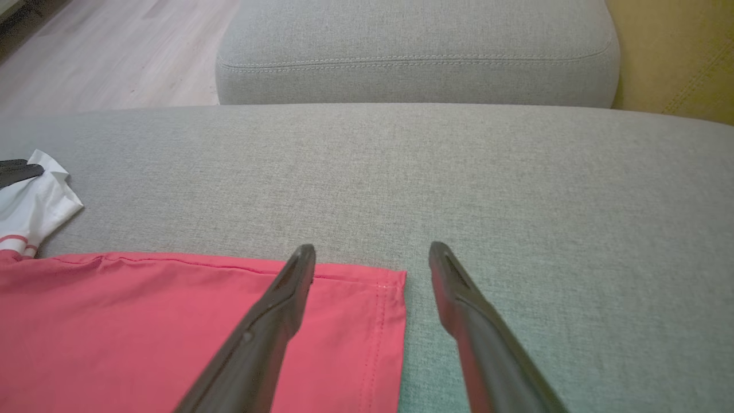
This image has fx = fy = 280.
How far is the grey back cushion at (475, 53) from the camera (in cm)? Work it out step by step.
Physical size ≈ 51.9 cm
Endpoints: (217, 53), (620, 53)
Size in the image = 620 − 217 = 403 px
Distance from the camera = focal length × physical size / size in the image = 280 × 51.9 / 403 = 36.1 cm
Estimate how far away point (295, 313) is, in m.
0.079
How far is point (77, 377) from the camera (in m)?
0.154
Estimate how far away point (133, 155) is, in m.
0.249
